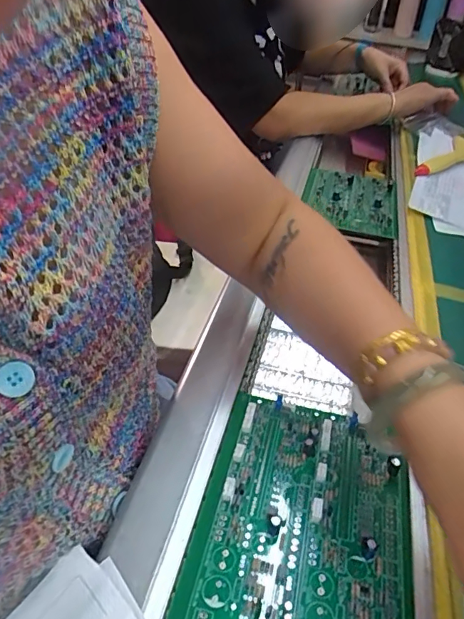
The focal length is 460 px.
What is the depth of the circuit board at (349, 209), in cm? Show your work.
Edges: (301, 196), (396, 212)
Physical size ≈ 14.4 cm
Size in the image = √((396 − 301)² + (212 − 196)²) = 96 px
Depth = focal length × physical size ÷ size in the image = 460 × 14.4 ÷ 96 = 69.0 cm
